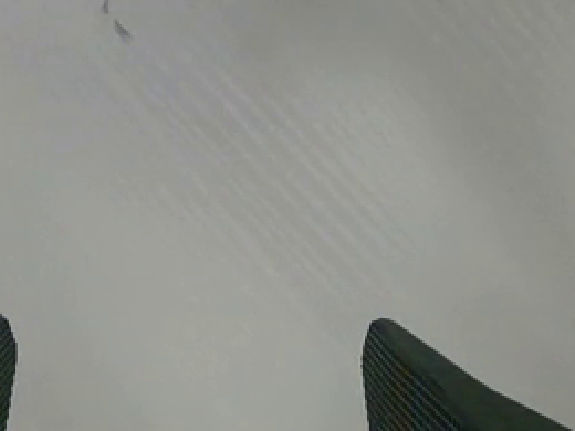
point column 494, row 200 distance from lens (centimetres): 24.9
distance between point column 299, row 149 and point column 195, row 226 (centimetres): 4.4
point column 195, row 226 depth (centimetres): 27.3
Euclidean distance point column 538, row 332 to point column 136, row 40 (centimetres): 14.8
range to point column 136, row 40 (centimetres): 24.7
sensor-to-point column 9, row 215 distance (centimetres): 28.6
